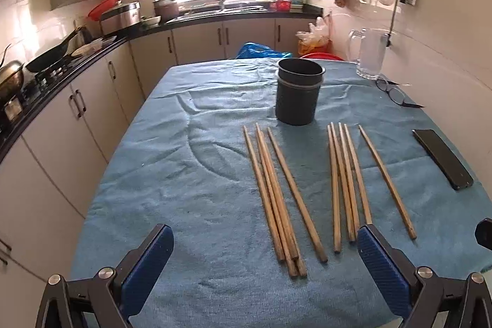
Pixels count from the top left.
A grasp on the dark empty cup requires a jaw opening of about 7.0 centimetres.
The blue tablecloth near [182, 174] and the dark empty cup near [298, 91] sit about 21.6 centimetres from each other.
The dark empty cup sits 32.7 centimetres from the camera.
